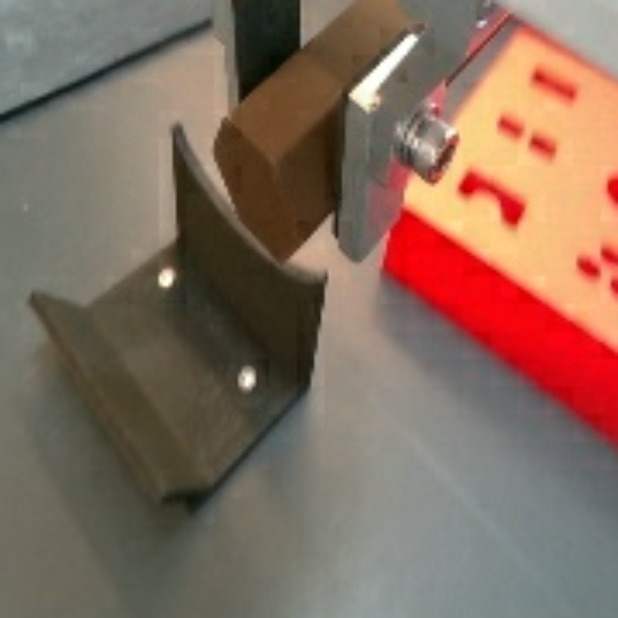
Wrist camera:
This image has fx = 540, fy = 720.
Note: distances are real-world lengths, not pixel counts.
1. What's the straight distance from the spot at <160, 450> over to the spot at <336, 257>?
165mm.
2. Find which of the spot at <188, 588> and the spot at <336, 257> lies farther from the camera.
The spot at <336, 257>.
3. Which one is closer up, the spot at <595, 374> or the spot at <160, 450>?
The spot at <160, 450>.
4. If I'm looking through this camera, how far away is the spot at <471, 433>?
321mm.
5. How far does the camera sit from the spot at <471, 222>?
335mm.
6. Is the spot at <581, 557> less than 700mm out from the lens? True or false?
True.
